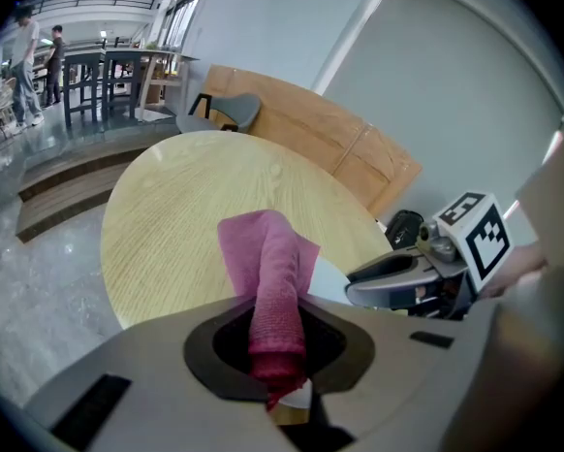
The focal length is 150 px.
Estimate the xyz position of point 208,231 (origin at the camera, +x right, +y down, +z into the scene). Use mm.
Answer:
(-79, 6, 146)

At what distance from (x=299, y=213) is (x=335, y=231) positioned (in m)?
0.08

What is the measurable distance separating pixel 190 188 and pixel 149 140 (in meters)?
1.54

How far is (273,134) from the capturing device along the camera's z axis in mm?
976

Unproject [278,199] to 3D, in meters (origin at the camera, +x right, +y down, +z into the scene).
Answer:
(-0.006, -0.046, 0.247)

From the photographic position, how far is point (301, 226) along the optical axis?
23.1cm

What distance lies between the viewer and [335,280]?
17.9cm

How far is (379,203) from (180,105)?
2272mm

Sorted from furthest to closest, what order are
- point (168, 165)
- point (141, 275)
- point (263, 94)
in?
point (263, 94)
point (168, 165)
point (141, 275)

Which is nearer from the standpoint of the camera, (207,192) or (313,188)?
(207,192)

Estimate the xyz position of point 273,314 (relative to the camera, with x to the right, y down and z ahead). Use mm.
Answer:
(-4, 46, 69)

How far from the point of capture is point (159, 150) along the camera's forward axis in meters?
0.18

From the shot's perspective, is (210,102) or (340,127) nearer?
(340,127)

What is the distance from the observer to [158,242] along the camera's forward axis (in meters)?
0.11

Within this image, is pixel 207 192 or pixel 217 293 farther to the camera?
pixel 207 192

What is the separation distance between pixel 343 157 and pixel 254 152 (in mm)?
720

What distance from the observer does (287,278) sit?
0.09 m

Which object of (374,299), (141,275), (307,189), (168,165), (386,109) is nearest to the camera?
(141,275)

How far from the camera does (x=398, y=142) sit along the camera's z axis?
2.530 feet

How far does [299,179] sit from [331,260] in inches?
8.34

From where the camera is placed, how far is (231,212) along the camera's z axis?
177mm

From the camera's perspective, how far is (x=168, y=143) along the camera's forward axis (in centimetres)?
20.0

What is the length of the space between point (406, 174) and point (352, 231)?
75.4cm
